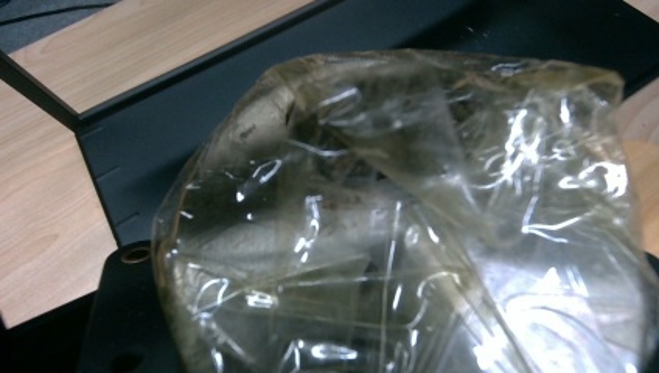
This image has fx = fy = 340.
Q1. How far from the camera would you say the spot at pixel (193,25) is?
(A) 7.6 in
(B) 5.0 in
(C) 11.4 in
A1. C

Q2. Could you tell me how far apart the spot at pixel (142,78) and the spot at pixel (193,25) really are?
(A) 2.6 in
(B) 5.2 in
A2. A

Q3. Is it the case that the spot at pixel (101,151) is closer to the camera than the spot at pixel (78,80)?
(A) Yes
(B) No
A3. A

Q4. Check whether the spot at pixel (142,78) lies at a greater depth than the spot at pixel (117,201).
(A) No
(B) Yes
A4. B

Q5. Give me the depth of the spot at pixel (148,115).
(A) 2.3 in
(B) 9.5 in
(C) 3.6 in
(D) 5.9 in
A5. B

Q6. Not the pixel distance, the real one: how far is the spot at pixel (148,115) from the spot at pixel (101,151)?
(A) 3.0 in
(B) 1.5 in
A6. B

